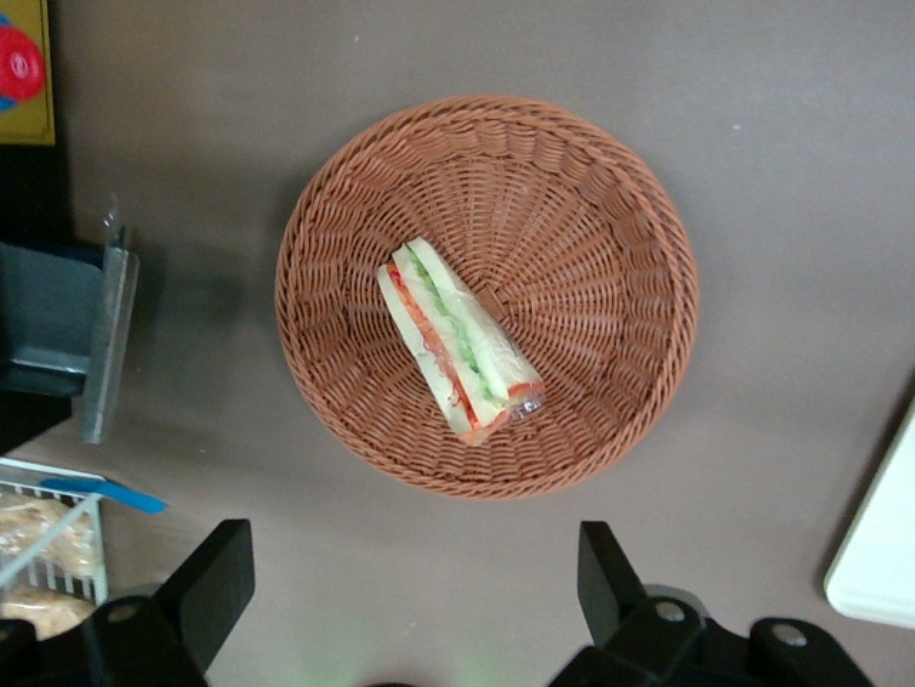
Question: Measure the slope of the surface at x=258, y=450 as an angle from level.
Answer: Approx. 0°

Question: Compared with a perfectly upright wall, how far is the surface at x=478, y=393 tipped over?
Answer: Approx. 52°

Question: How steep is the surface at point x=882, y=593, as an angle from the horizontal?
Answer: Approx. 3°

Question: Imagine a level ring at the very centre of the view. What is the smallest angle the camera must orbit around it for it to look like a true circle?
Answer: Approx. 22°

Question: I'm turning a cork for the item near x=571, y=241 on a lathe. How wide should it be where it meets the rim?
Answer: Approx. 27.2cm

